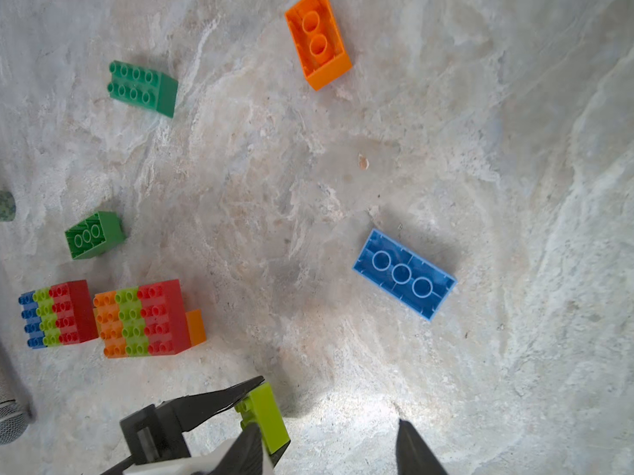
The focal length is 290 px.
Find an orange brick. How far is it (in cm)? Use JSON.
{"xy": [317, 42], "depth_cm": 21.2}
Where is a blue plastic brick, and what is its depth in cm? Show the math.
Pixel: (405, 273)
Opposite edges: (362, 248), (443, 300)
Size in the image = √((443 − 362)² + (300 − 248)²) = 96 px
Actual size ≈ 6.5 cm
Depth = focal length × actual size ÷ size in the image = 290 × 6.5 ÷ 96 = 19.6 cm
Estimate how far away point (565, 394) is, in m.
0.194
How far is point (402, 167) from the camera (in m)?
0.218
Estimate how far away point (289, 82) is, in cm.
24.5
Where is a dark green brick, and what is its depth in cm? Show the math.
Pixel: (142, 87)
Opposite edges: (111, 77), (176, 98)
Size in the image = √((176 − 111)² + (98 − 77)²) = 68 px
Actual size ≈ 7.1 cm
Depth = focal length × actual size ÷ size in the image = 290 × 7.1 ÷ 68 = 30.3 cm
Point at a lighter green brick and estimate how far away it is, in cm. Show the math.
Pixel: (93, 234)
Opposite edges: (69, 249), (122, 221)
Size in the image = √((122 − 69)² + (249 − 221)²) = 60 px
Actual size ≈ 7.1 cm
Depth = focal length × actual size ÷ size in the image = 290 × 7.1 ÷ 60 = 34.3 cm
